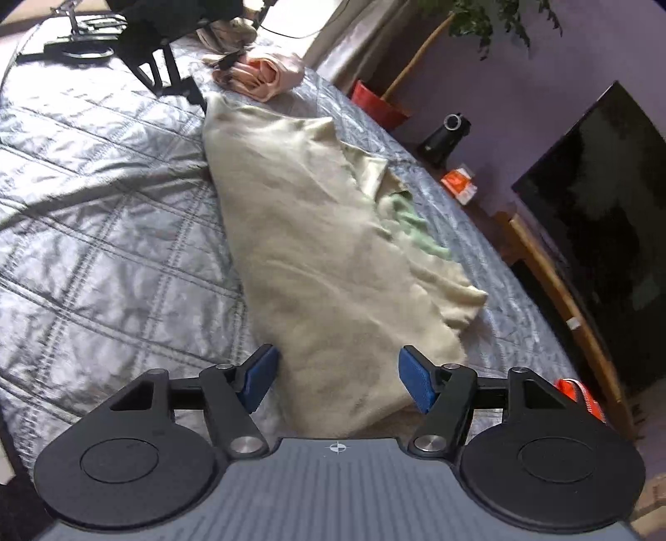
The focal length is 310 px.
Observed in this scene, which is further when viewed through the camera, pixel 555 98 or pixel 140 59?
pixel 555 98

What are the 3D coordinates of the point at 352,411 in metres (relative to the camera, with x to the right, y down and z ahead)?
(0.008, 0.076, 0.175)

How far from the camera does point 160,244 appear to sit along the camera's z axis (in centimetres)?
17.3

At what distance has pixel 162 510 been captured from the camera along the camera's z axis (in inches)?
1.43

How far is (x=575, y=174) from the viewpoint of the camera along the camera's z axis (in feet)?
2.578

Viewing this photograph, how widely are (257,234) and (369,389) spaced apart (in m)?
0.129

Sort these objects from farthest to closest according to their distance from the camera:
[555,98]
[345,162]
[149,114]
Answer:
[555,98] > [345,162] > [149,114]

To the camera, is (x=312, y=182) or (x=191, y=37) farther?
(x=191, y=37)

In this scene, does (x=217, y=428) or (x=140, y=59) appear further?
(x=140, y=59)

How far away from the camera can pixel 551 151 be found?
32.05 inches

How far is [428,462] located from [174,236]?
0.192m

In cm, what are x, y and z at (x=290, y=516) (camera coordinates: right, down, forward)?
(-0.8, 3.9, 4.1)

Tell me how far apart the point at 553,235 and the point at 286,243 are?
1.077 meters

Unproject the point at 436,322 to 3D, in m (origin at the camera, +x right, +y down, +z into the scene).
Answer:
(0.088, 0.034, 0.270)

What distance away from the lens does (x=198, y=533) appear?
0.034 m

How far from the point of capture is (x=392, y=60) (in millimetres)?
1149

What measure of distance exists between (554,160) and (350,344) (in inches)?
41.96

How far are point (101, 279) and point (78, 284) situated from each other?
1.5cm

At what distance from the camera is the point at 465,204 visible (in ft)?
3.453

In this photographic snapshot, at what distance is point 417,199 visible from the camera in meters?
0.453

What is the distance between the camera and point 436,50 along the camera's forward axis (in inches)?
43.08

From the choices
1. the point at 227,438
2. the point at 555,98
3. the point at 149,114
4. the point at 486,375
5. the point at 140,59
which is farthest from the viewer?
the point at 555,98

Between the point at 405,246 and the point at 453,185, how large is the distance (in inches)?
33.94
